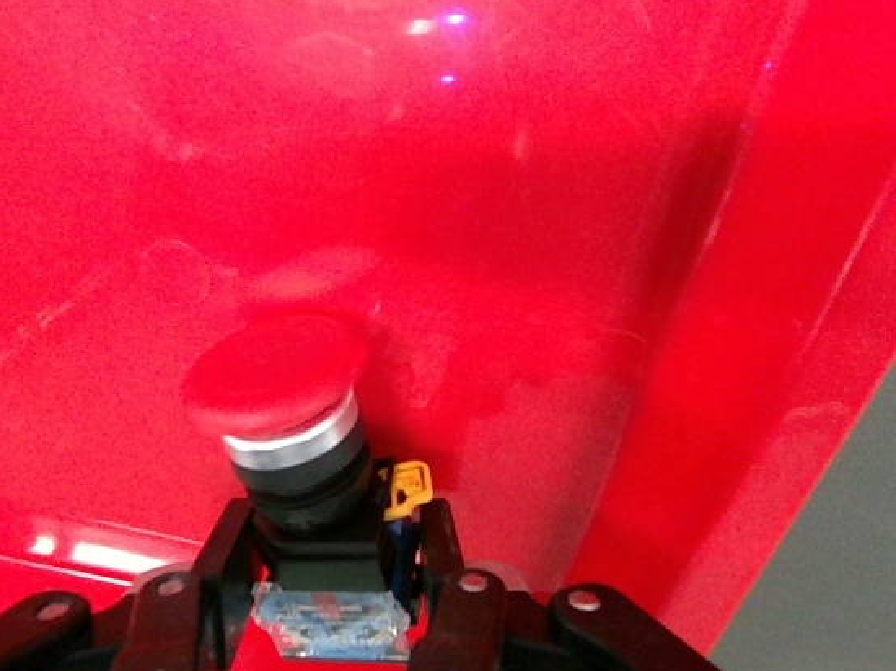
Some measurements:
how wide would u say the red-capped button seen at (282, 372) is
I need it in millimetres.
about 37 millimetres
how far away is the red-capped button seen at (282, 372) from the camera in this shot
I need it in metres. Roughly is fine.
about 0.12 metres
